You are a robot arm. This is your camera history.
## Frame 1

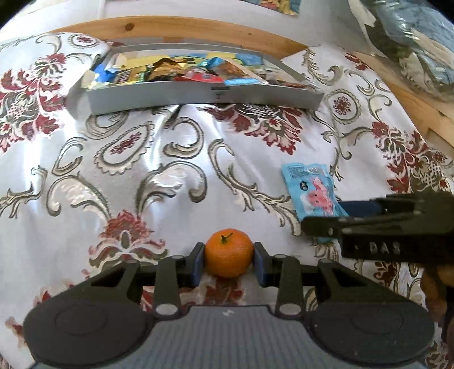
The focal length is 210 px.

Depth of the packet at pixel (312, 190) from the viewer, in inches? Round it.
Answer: 8 inches.
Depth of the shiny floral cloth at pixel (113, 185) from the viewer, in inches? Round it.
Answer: 6 inches.
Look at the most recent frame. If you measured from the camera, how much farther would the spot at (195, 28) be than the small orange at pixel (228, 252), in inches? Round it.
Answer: 9 inches.
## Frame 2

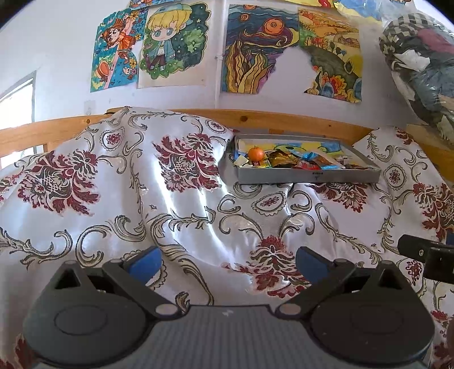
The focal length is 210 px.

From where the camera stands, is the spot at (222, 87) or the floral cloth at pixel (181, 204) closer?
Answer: The floral cloth at pixel (181, 204).
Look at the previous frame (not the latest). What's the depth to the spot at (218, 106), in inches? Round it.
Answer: 10 inches.
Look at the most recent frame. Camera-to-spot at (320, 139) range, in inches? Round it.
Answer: 25 inches.
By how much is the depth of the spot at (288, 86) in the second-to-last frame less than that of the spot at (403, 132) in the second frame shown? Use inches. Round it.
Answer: 7 inches.
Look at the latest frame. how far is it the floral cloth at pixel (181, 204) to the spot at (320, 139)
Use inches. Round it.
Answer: 20 inches.
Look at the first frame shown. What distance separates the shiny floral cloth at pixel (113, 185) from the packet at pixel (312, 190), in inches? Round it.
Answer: 8 inches.
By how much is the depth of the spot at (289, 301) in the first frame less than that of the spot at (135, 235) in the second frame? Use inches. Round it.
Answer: 8 inches.
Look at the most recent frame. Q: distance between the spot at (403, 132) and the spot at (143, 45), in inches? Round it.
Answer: 38 inches.
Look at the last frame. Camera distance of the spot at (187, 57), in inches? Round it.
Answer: 24 inches.
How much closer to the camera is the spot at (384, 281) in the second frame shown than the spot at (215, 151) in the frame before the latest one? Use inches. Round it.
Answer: 5 inches.
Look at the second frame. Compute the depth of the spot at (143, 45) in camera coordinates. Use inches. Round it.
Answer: 24 inches.
